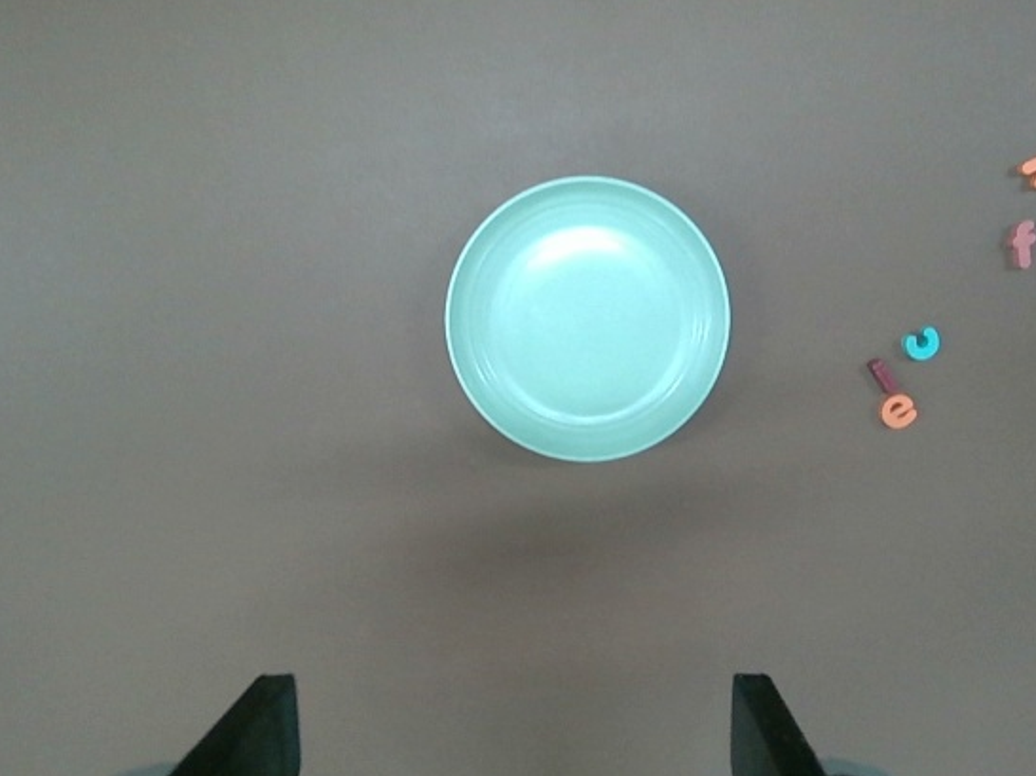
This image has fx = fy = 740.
Question: Measure the width of the plate seen at (589, 304) from the image. I need it in cm.
Answer: ~19.6cm

Question: Distance of the plate seen at (589, 304) from the lens (cm)?
Answer: ~52.6cm

